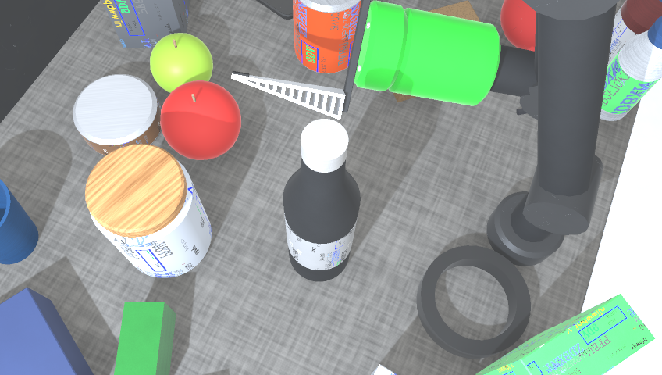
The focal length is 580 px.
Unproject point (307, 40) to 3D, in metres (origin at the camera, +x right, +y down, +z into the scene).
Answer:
(-0.025, -0.155, 0.613)

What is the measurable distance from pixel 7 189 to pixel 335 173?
1.010ft

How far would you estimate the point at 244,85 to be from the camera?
65.1 cm

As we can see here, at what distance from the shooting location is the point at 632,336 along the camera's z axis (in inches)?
15.13

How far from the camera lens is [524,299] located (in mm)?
538

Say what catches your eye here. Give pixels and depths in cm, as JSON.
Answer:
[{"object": "bottle", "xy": [321, 204], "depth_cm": 41.3}, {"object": "can", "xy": [117, 113], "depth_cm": 59.1}, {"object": "jar", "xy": [149, 209], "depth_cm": 45.2}]

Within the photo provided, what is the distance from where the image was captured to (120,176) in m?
0.462

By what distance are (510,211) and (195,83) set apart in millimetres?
330

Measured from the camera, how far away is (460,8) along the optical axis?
66.5cm

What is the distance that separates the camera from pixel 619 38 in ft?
2.057

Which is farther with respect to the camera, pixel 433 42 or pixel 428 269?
pixel 428 269

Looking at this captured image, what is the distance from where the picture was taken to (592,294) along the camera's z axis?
4.220ft

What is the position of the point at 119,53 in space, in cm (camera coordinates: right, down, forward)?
(-24.1, -15.2, 66.3)

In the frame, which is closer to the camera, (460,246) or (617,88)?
(460,246)

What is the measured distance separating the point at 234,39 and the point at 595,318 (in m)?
0.483

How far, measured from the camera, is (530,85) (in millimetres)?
488

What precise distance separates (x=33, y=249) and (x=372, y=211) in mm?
335
